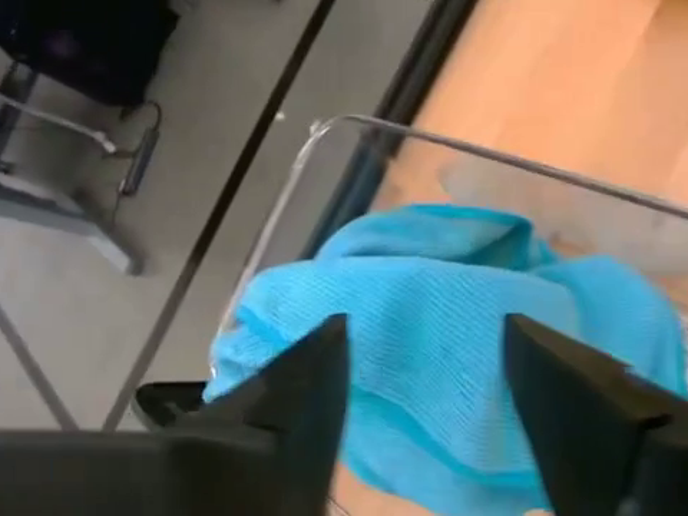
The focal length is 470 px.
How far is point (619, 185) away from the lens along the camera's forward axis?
0.798 ft

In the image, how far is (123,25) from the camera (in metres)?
1.90

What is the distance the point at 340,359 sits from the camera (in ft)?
0.29

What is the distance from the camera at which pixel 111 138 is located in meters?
2.10

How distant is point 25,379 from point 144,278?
785 mm

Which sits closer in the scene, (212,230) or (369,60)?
(369,60)

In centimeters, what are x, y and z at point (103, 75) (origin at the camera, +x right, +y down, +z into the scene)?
(-93.9, -71.9, 191.4)

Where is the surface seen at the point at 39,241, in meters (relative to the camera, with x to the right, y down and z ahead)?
(-1.389, -0.075, 2.249)

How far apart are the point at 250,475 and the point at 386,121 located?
0.29 metres

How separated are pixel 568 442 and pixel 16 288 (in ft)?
8.78

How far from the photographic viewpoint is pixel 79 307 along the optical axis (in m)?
1.96

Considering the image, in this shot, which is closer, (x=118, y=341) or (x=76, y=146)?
(x=118, y=341)

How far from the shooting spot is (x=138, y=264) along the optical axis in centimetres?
182.8

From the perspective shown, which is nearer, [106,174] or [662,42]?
[662,42]

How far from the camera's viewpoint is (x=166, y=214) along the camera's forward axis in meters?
1.82

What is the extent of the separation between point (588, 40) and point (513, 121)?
6.4 centimetres

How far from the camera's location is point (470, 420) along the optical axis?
0.404ft
